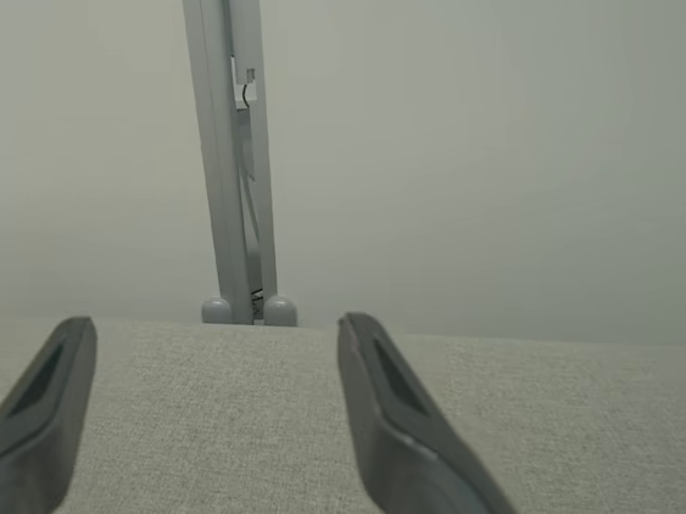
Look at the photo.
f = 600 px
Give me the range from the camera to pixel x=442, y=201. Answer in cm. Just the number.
65.9

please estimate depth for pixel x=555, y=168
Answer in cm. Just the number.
63.0

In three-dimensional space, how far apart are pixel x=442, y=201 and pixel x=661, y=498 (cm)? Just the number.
41.4

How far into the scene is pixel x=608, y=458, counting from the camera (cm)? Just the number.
30.1

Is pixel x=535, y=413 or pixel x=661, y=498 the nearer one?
pixel x=661, y=498

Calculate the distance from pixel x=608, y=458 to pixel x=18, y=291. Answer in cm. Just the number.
72.6

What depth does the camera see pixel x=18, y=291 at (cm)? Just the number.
75.8

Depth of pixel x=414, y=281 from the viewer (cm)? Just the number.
70.2

